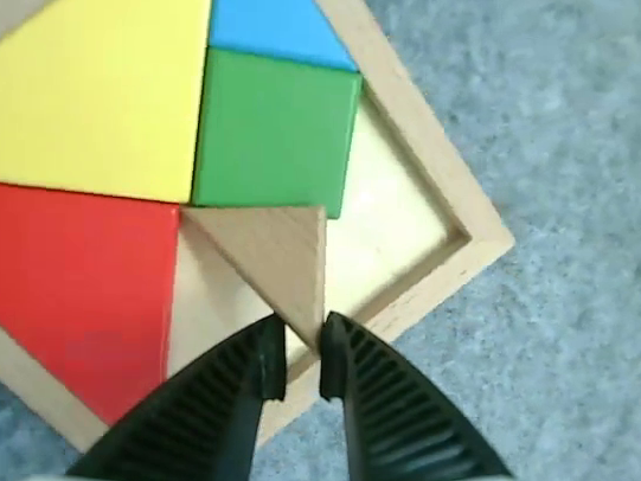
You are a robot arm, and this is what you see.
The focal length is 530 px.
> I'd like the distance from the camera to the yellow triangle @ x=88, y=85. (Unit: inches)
4.6 inches.
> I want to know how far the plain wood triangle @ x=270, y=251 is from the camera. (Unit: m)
The plain wood triangle @ x=270, y=251 sits about 0.125 meters away.
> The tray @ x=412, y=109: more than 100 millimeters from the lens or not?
yes
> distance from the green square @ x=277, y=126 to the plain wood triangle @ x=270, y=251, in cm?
Somewhere around 3.0 centimeters.
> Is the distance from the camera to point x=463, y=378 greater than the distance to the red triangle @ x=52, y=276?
yes
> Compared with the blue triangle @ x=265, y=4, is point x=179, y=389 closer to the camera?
yes
